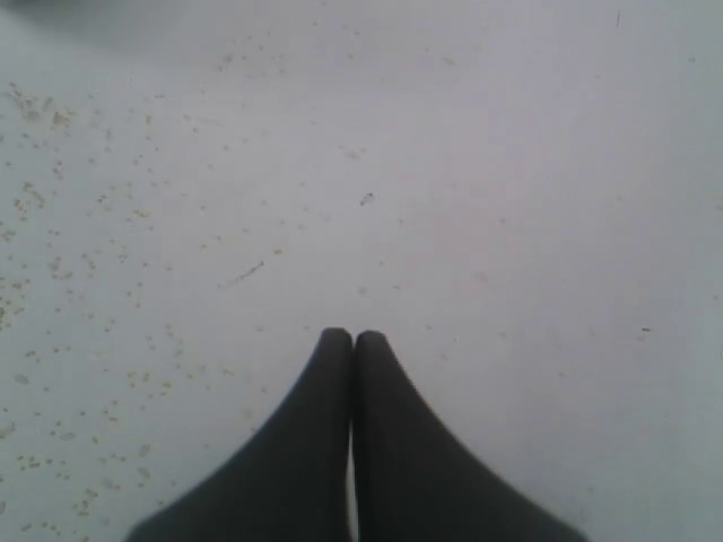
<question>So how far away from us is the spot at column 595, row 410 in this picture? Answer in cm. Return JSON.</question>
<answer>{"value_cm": 24.9}</answer>
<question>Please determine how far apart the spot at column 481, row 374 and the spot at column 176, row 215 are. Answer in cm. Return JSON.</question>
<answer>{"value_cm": 15.7}</answer>
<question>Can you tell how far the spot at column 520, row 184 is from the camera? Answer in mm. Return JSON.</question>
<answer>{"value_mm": 268}</answer>
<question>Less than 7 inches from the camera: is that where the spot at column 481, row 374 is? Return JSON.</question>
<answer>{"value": false}</answer>
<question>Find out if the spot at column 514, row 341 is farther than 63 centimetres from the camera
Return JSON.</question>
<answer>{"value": false}</answer>
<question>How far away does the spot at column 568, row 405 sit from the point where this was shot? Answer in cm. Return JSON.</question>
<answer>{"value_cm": 24.9}</answer>
